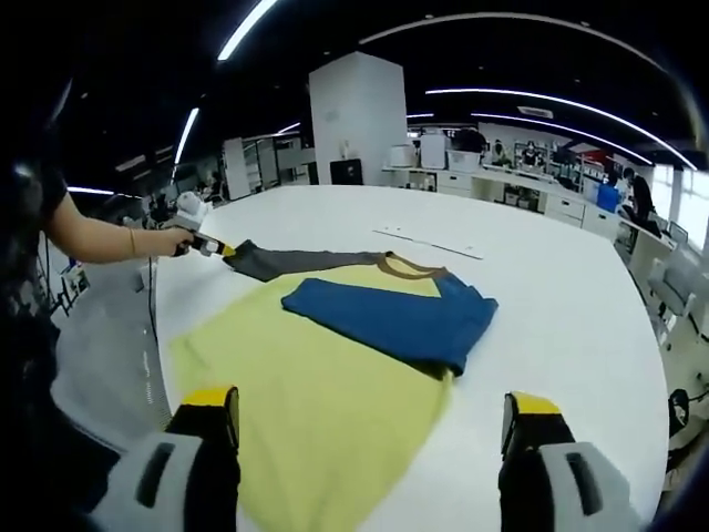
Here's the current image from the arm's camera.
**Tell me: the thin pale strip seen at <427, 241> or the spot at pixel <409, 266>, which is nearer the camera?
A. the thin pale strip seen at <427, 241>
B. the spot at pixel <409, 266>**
B.

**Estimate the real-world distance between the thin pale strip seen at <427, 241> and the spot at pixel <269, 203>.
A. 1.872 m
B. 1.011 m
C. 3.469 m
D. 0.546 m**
B.

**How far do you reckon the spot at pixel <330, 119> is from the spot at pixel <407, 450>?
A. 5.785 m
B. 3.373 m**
B.

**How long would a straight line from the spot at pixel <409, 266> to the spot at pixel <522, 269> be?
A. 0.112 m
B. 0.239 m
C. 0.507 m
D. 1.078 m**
B.

